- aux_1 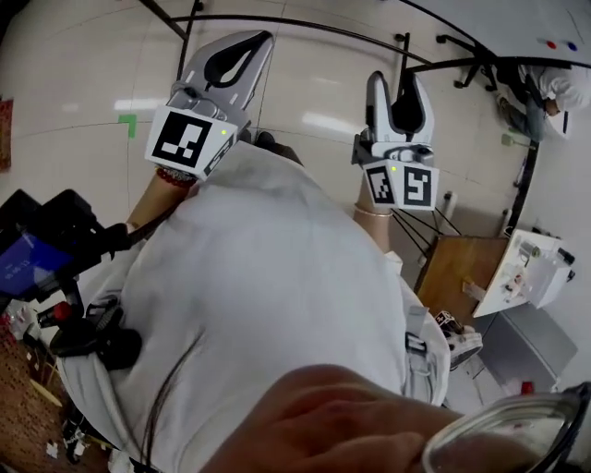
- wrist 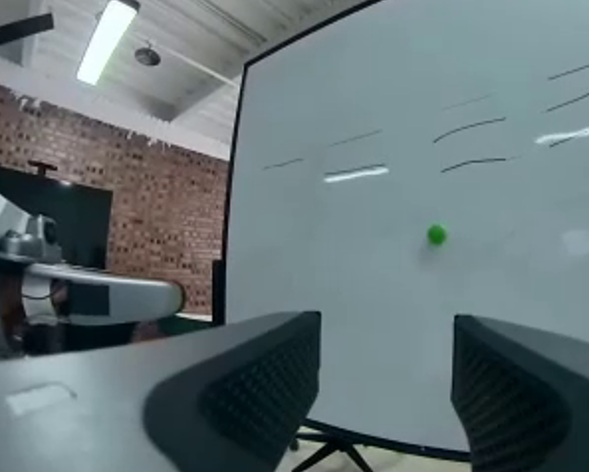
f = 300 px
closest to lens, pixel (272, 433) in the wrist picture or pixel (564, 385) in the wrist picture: pixel (564, 385) in the wrist picture
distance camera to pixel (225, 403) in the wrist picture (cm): 7.8
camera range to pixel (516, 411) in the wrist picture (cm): 6.5
